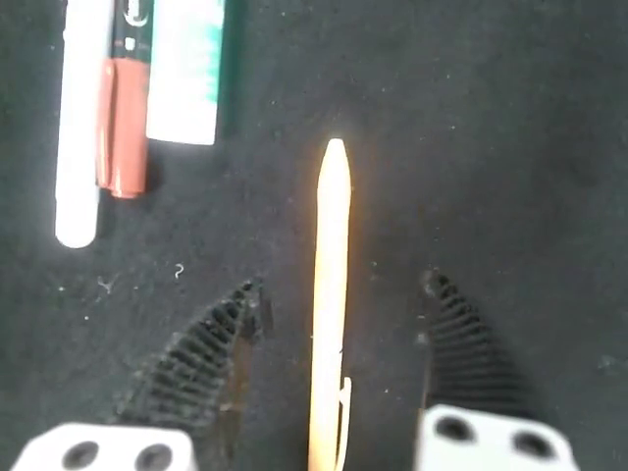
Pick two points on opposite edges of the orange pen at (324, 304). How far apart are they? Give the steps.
Actual size: about 1.2 cm
Opposite edges: (313, 304), (345, 305)
Size in the image = sqrt((345 - 313)^2 + (305 - 304)^2) = 32 px
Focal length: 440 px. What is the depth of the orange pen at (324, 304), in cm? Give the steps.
Depth = focal length * actual size / size in the image = 440 * 1.2 / 32 = 16.5 cm
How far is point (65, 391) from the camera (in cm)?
15.6
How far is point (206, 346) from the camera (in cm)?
10.0
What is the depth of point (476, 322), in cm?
10.7
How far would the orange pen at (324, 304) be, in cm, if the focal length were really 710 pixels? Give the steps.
Depth = focal length * actual size / size in the image = 710 * 1.2 / 32 = 26.6 cm
